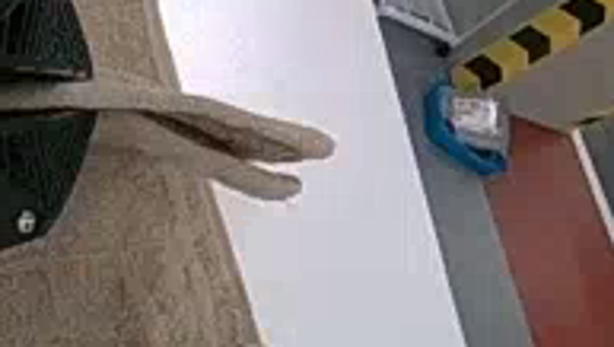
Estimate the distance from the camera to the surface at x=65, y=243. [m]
0.265 meters.
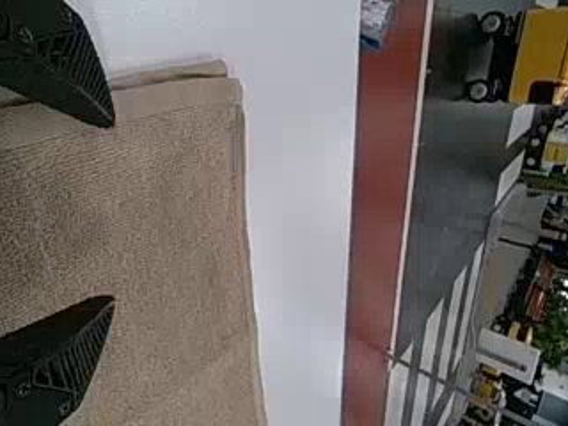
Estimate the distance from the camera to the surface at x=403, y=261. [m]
3.190 meters.
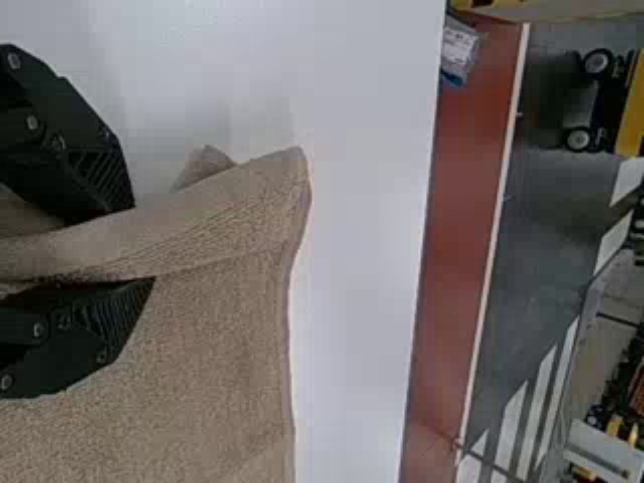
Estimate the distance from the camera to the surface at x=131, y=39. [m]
0.165 meters.
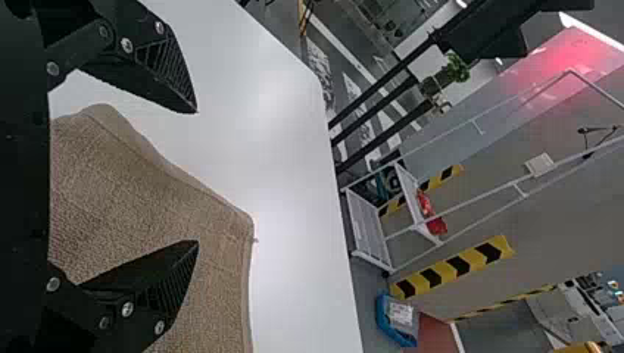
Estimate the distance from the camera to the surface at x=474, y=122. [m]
2.122 meters.
